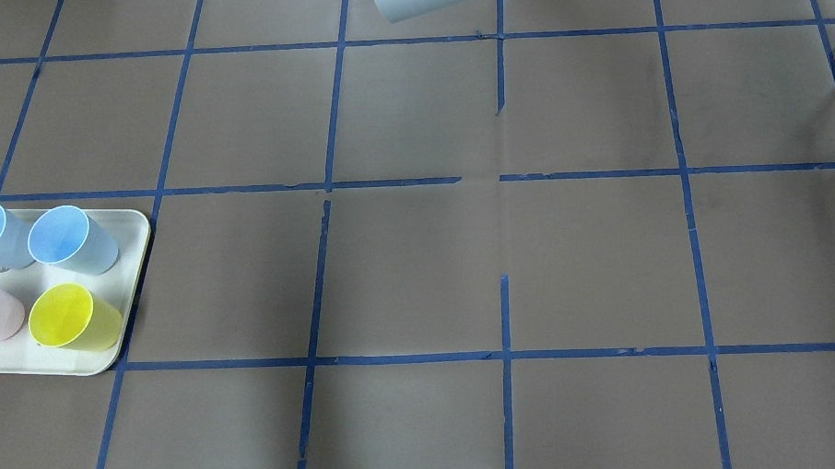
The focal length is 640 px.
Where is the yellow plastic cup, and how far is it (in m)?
(64, 315), 0.800 m
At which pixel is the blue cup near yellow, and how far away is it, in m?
(62, 234), 0.838 m
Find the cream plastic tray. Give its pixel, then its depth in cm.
(14, 292), 85.1 cm
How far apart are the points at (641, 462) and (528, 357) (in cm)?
17.0
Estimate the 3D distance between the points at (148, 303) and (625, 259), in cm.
61.9
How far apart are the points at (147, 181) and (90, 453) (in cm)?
35.5
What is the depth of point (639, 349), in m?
0.776
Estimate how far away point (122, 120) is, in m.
0.958
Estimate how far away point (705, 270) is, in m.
0.817
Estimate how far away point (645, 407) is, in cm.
75.1
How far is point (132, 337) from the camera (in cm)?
82.1
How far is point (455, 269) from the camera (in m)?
0.833
